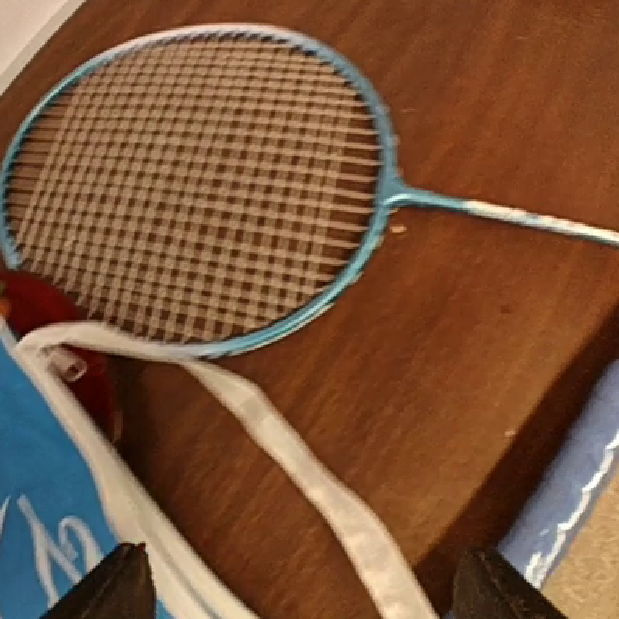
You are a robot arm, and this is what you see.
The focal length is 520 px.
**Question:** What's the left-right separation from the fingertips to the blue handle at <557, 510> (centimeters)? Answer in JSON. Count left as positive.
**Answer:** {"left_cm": -10.6}

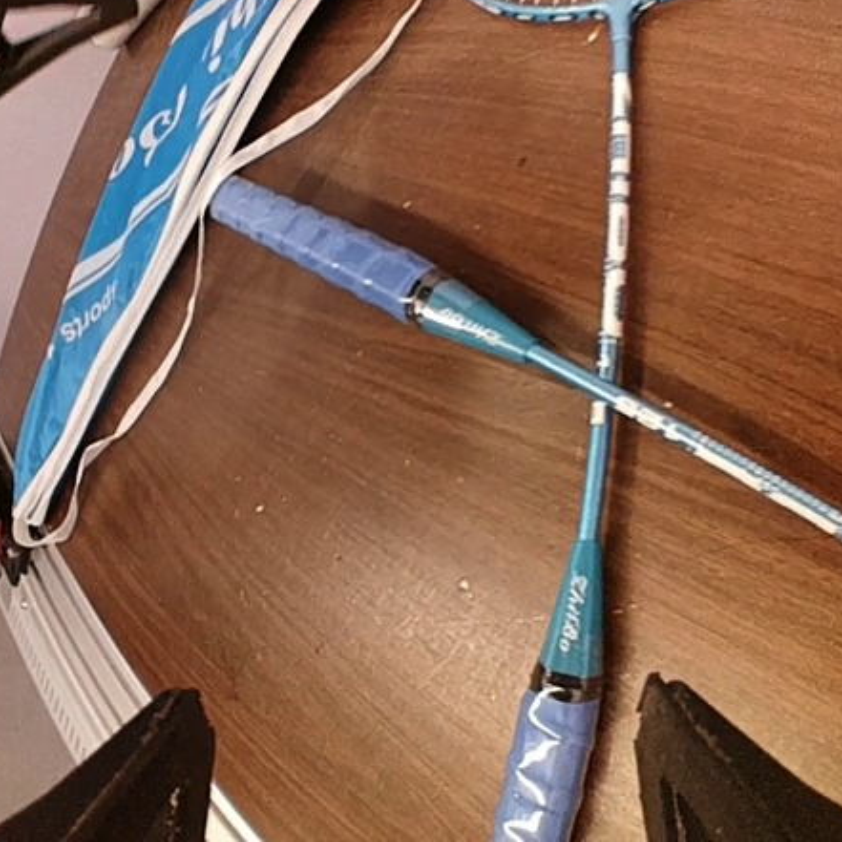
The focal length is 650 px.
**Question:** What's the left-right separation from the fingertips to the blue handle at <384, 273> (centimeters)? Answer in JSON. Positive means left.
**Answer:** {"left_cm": 1.3}

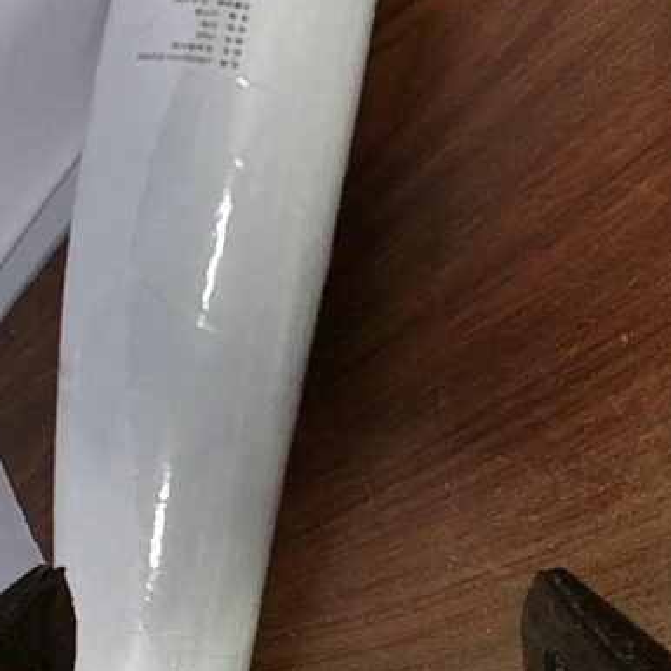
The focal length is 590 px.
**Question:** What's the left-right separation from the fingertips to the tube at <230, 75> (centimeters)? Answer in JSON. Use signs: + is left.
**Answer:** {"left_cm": 1.4}

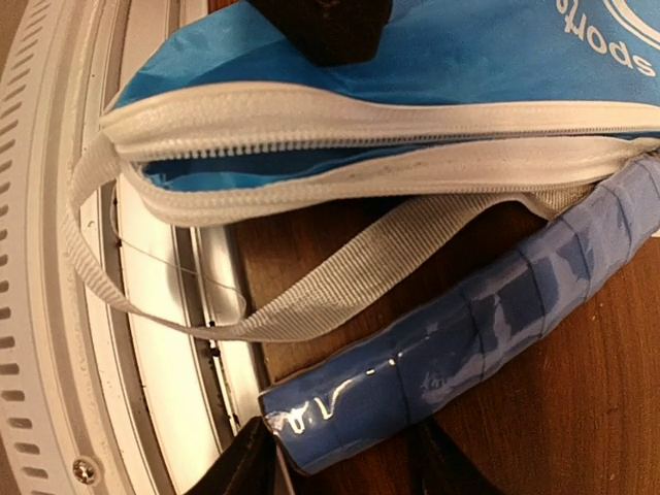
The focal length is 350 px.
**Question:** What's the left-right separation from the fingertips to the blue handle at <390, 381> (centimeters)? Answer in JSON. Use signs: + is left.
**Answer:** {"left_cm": -1.1}

